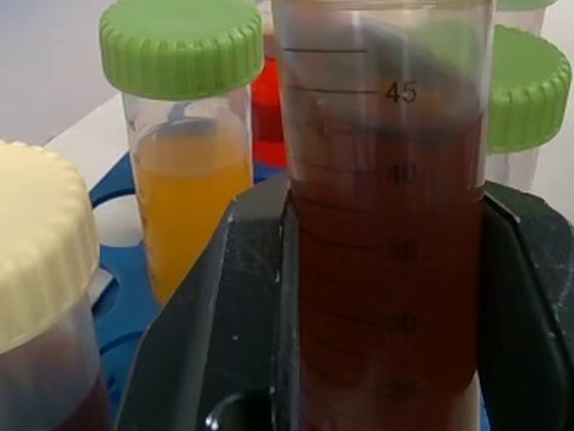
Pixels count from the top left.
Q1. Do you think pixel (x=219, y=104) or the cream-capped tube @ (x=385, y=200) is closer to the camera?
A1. The cream-capped tube @ (x=385, y=200).

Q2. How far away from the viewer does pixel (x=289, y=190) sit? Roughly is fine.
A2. Approximately 9 cm.

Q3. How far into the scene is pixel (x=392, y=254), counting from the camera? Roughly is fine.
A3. Approximately 8 cm.

